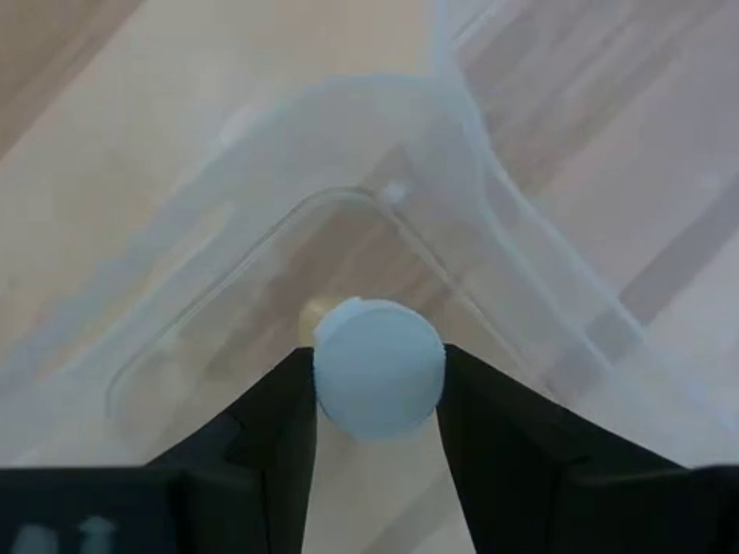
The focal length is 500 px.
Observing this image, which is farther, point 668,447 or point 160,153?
point 668,447

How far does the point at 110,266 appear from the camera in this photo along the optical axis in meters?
0.156

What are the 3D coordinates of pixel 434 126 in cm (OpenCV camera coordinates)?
(2.1, -4.8, 16.4)

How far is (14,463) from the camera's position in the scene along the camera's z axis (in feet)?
0.518

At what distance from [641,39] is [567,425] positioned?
0.497 ft

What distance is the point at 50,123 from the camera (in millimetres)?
150

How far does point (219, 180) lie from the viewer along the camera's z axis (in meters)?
0.157

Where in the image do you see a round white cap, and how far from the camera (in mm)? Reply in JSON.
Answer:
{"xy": [379, 367], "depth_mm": 94}

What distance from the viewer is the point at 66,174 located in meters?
0.152

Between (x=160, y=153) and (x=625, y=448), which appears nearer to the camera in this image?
(x=625, y=448)

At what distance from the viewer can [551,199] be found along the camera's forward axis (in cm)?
17.0

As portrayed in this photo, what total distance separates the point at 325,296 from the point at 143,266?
0.198ft

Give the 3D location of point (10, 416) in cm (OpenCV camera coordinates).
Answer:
(-12.1, 4.7, 15.6)

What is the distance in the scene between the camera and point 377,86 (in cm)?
16.0

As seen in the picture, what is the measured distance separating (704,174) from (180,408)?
192 millimetres

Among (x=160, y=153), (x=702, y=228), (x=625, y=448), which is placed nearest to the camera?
(x=625, y=448)

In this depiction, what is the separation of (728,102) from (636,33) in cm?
3.9

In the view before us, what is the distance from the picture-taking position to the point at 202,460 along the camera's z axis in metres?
0.058
